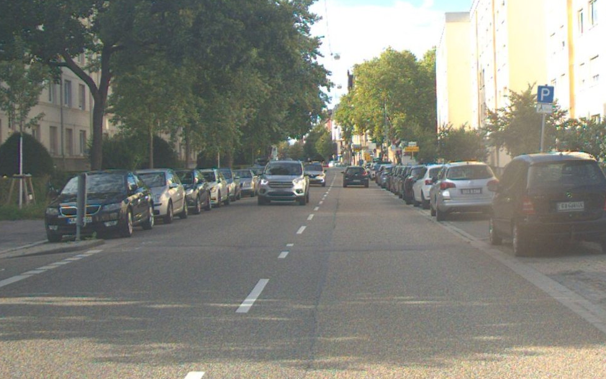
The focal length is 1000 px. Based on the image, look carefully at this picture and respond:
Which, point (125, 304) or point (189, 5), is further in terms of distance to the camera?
point (189, 5)

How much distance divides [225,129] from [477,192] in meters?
39.0

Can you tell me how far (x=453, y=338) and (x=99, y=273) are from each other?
281 inches

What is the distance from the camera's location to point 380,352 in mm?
8225

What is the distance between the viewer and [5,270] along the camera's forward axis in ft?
51.7

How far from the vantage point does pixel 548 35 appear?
64.2m

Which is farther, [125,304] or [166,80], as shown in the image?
[166,80]

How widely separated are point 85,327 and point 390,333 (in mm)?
2847

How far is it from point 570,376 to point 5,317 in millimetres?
5799

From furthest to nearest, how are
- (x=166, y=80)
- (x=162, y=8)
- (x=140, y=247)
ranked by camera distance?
(x=166, y=80) > (x=162, y=8) > (x=140, y=247)

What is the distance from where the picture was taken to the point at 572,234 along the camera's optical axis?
15.3 metres

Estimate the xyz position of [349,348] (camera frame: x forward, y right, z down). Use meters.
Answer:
(8.33, 0.39, 1.25)

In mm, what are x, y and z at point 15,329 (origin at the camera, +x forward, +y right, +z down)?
(9410, -2593, 1203)

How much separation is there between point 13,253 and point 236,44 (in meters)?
16.9

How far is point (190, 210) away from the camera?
30813 mm

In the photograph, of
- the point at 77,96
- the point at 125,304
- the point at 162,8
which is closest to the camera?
the point at 125,304

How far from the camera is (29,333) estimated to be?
30.7 ft

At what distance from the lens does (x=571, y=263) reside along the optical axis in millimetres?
14705

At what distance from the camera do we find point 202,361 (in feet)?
26.2

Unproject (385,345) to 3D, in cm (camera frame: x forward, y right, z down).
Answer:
(857, 71, 127)

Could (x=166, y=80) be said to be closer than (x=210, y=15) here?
No

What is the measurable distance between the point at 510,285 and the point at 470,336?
3587mm

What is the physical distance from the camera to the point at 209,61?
3935 cm
